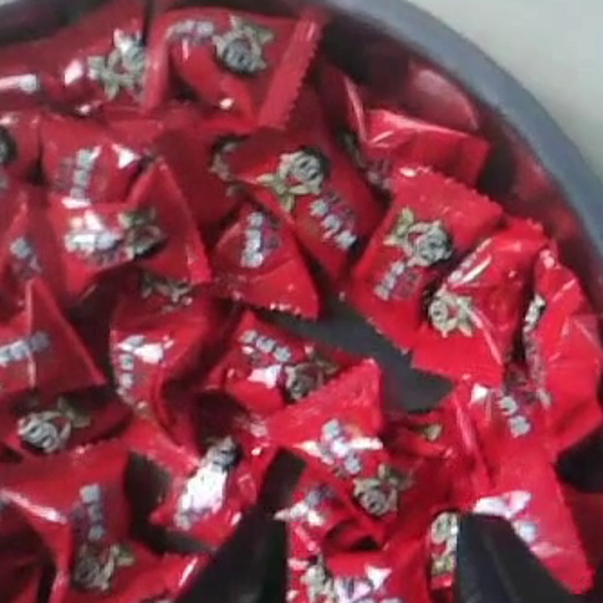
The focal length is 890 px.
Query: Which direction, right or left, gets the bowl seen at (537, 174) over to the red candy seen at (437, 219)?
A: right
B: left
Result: B
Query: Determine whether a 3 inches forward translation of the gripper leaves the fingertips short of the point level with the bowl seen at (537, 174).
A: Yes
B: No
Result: A
